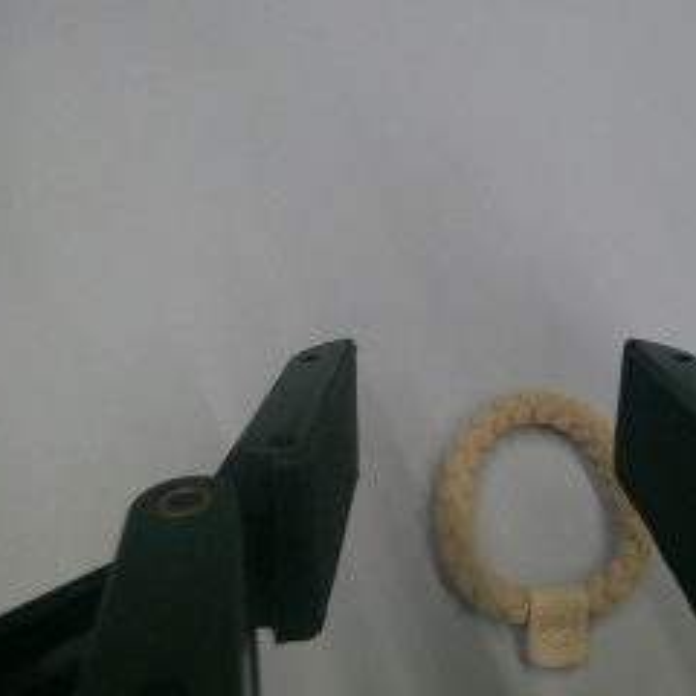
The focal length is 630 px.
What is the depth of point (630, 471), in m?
0.10
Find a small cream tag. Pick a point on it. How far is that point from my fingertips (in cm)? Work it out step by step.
Where the fingertips would meet: pixel (486, 384), depth ~ 11.2 cm
Small cream tag: pixel (558, 630), depth ~ 14.3 cm
Forward = object depth - fingertip depth = 14.3 - 11.2 = 3.1 cm
Right of the fingertips ~ 1.9 cm
Down from the fingertips ~ 5.8 cm
Total distance = sqrt(forward**2 + right**2 + down**2) = sqrt(3.1**2 + 1.9**2 + 5.8**2) = 6.8 cm
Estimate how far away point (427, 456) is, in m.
0.16
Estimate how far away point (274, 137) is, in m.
0.18
